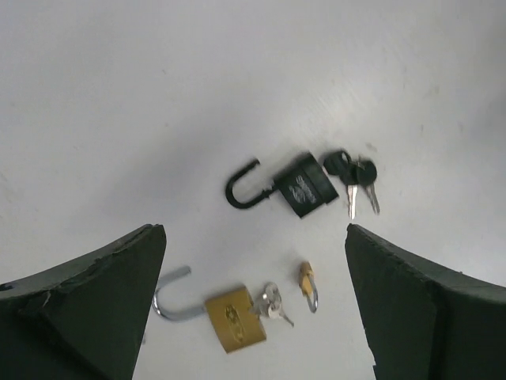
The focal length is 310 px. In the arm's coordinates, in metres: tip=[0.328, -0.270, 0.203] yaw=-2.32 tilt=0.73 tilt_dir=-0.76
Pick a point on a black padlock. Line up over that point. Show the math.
Black padlock: pixel (304, 188)
Going straight down, the gripper lands at: (254, 184)
Error right in the image ≈ 0.051 m
Error up in the image ≈ -0.002 m
Image right, in the arm's axes = (cos(yaw), sin(yaw)) = (cos(-2.32), sin(-2.32)) = (-0.681, -0.732)
Image up, in the arm's axes = (-sin(yaw), cos(yaw)) = (0.732, -0.681)
Move = error right * image right + error up * image up = 0.051 * (-0.681, -0.732) + (-0.002) * (0.732, -0.681) = (-0.036, -0.036) m
Target = tip + move = (0.328, -0.270) + (-0.036, -0.036) = (0.292, -0.306) m
Length of the move = sqrt((-0.036)^2 + (-0.036)^2) = 0.051 m
Lined up already (within 0.02 m)? 0.051 >= 0.02, so no
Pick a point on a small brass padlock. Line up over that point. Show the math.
Small brass padlock: pixel (307, 286)
Going straight down, the gripper lands at: (254, 184)
Error right in the image ≈ 0.058 m
Error up in the image ≈ -0.108 m
Image right, in the arm's axes = (cos(yaw), sin(yaw)) = (cos(-2.32), sin(-2.32)) = (-0.681, -0.732)
Image up, in the arm's axes = (-sin(yaw), cos(yaw)) = (0.732, -0.681)
Move = error right * image right + error up * image up = 0.058 * (-0.681, -0.732) + (-0.108) * (0.732, -0.681) = (-0.119, 0.031) m
Target = tip + move = (0.328, -0.270) + (-0.119, 0.031) = (0.209, -0.239) m
Length of the move = sqrt((-0.119)^2 + 0.031^2) = 0.123 m
Lined up already (within 0.02 m)? 0.123 >= 0.02, so no
